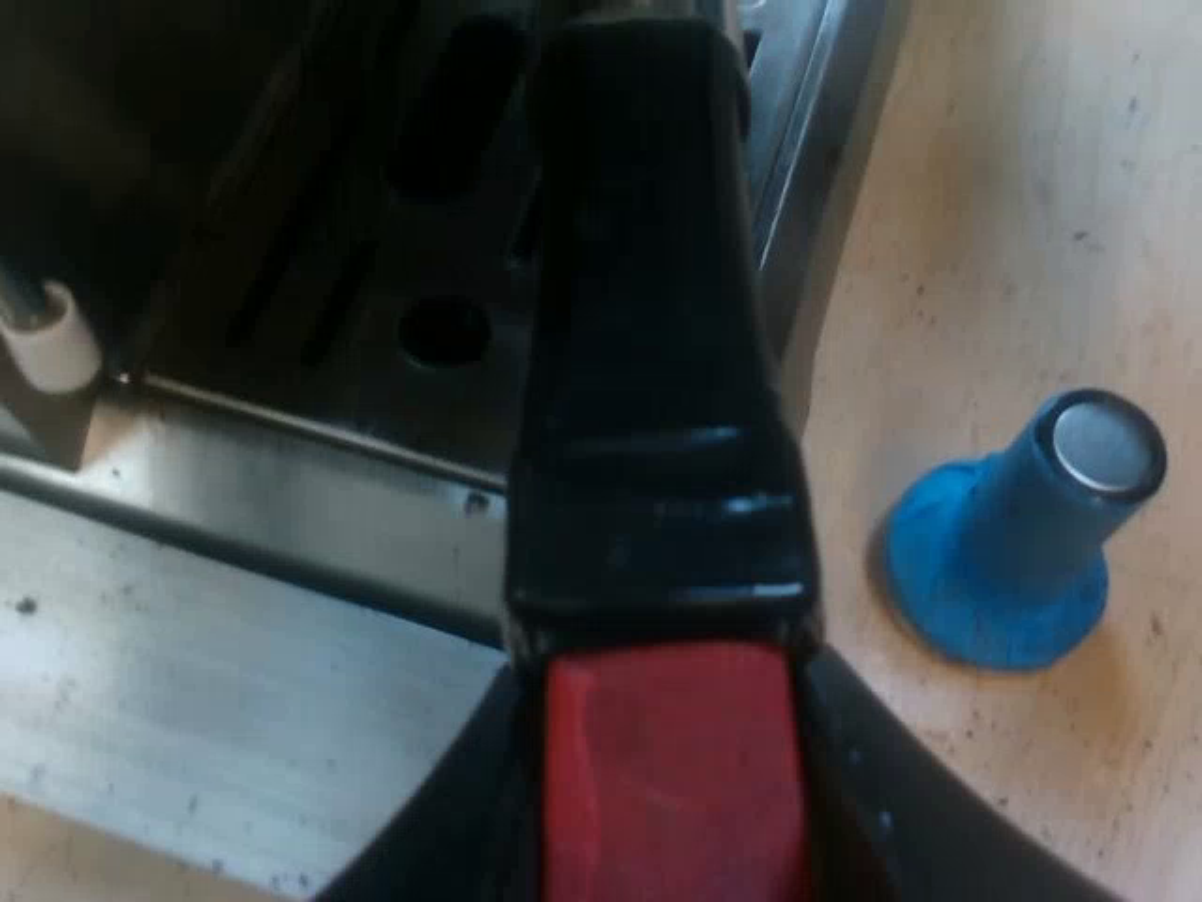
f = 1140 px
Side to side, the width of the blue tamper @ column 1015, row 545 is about 4.3 centimeters.
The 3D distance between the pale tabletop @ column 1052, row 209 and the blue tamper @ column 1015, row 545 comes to 13.2 centimeters.
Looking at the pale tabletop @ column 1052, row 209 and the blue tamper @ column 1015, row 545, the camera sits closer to the blue tamper.
